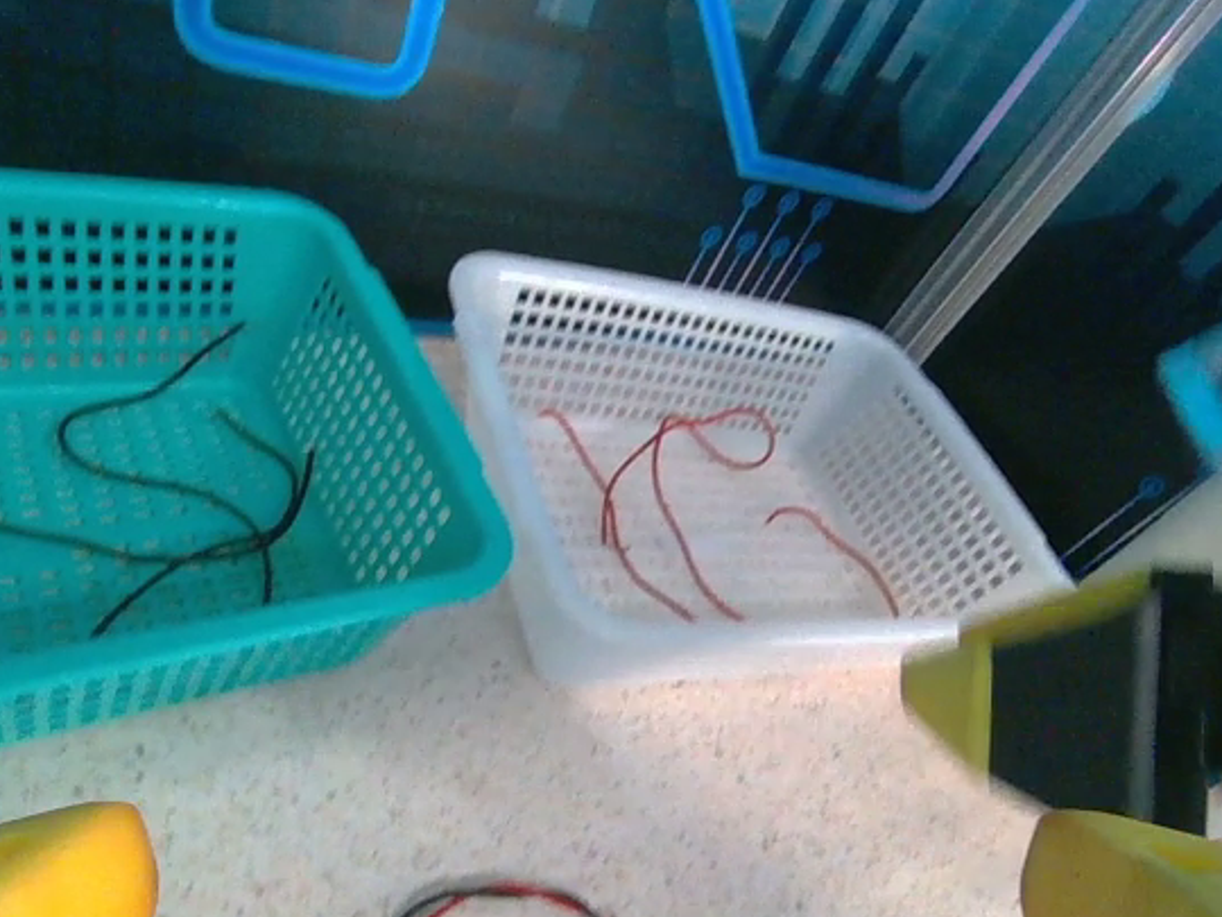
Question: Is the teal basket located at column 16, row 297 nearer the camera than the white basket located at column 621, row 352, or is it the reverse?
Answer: The teal basket

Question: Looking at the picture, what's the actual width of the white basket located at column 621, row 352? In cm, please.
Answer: 24.2 centimeters

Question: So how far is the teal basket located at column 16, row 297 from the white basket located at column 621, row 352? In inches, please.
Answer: 13.1 inches

